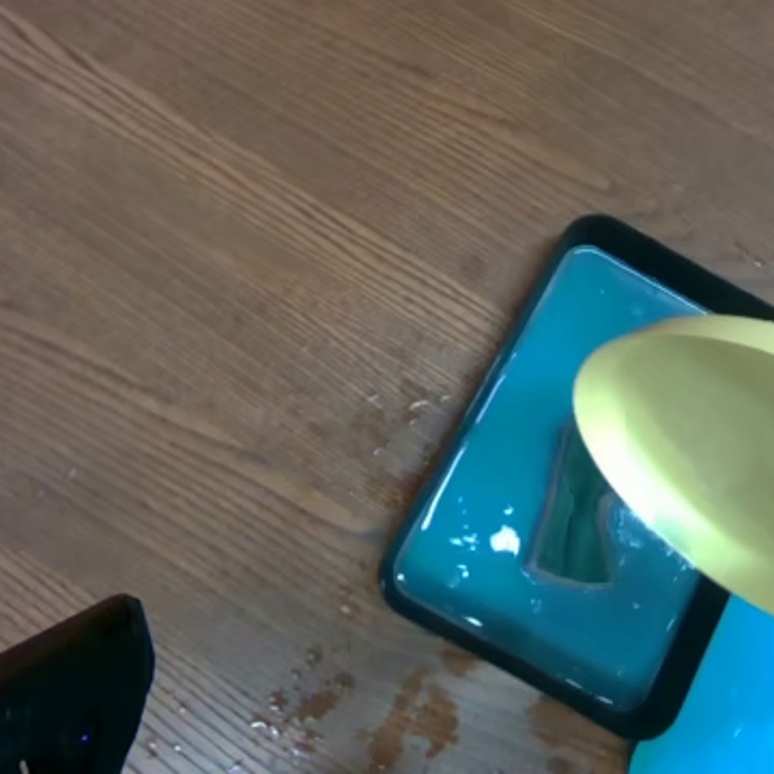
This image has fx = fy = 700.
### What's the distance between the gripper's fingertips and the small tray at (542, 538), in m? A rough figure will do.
Around 0.34 m, I'd say.

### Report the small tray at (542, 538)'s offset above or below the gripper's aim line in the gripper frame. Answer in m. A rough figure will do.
It's 0.20 m down.

